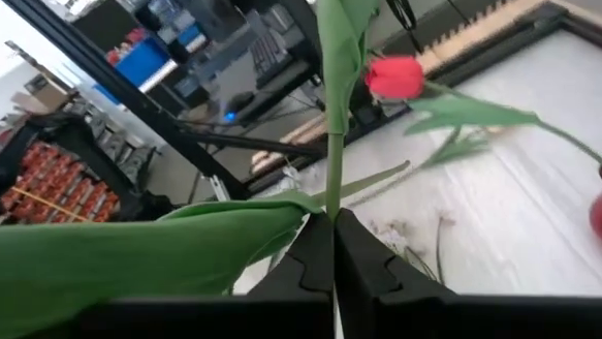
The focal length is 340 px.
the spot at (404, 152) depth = 61.4 cm
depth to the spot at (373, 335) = 6.2 cm
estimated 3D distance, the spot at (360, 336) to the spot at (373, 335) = 1.0 cm
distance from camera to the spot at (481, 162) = 50.2 cm
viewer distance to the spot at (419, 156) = 58.4 cm
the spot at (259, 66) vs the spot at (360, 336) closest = The spot at (360, 336)
